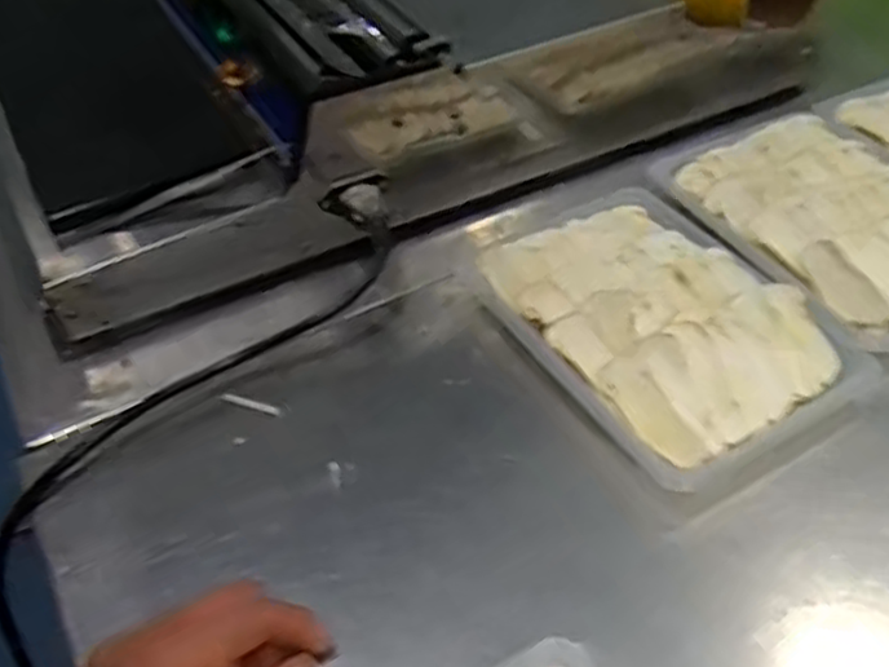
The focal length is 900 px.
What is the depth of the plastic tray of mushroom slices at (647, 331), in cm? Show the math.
Edges: (556, 214), (784, 442)
Physical span ≈ 18.3 cm
Apparent span = √((784 - 556)² + (442 - 214)²) = 322 px
Distance from the camera = focal length · physical span / apparent span = 900 · 18.3 / 322 = 51.1 cm
